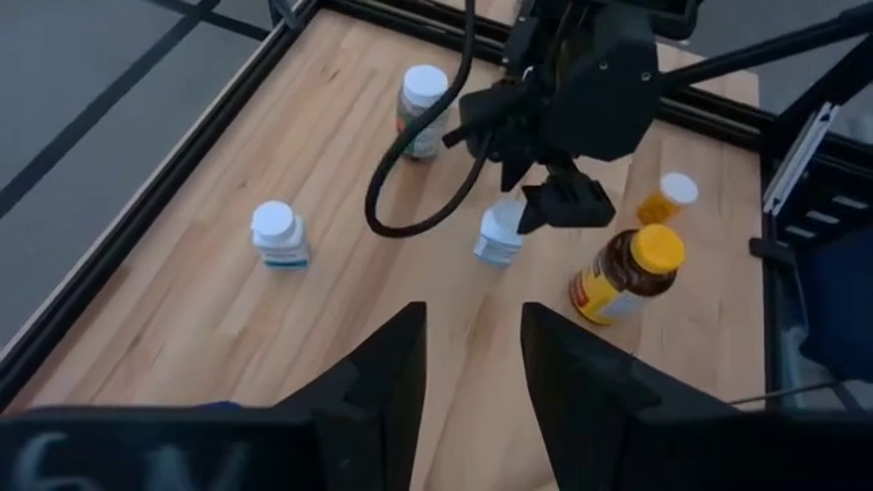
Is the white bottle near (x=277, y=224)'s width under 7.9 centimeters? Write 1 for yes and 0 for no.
1
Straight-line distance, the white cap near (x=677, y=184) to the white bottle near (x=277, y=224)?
46.1 centimeters
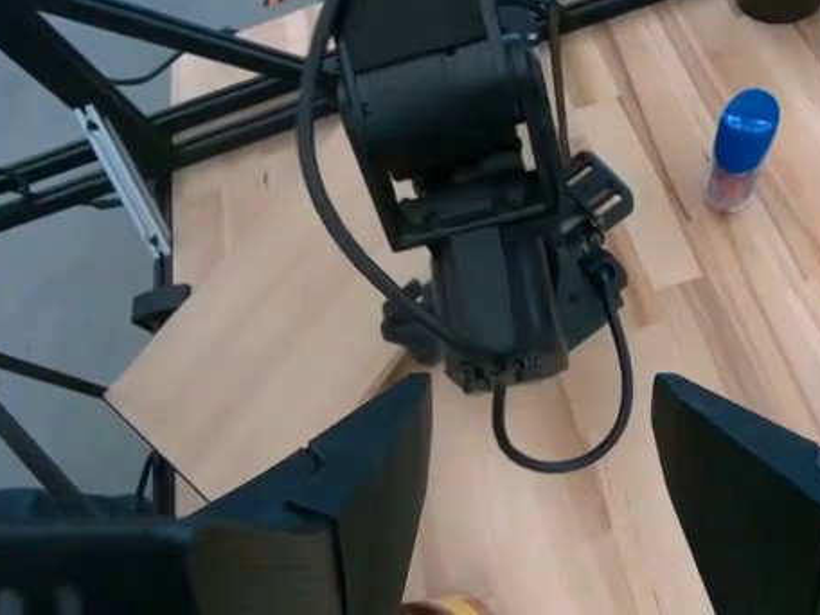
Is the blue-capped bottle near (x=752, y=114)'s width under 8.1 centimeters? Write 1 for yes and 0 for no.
1
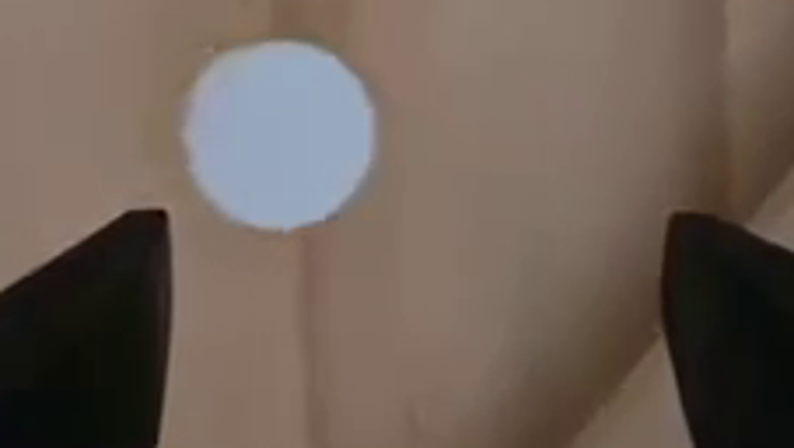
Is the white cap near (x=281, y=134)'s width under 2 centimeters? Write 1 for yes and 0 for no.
0
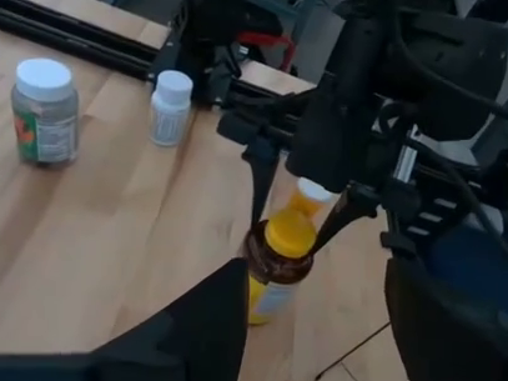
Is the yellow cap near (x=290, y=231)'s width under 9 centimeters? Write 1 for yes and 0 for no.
1
